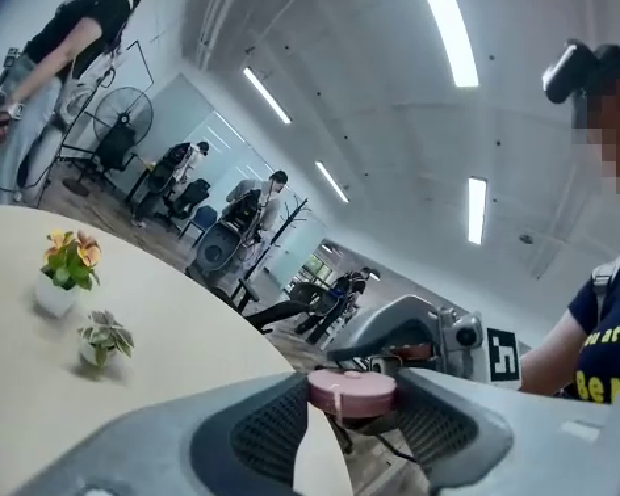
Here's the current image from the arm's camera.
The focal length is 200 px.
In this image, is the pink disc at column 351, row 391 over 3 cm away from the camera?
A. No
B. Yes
B
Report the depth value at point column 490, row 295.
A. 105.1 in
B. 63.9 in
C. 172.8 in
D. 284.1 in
A
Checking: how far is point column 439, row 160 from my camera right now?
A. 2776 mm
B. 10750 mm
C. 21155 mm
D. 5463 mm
A
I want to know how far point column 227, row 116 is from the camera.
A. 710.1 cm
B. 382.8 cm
B
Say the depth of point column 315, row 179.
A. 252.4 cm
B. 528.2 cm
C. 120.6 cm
B
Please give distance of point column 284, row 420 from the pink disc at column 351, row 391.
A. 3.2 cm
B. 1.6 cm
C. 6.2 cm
A
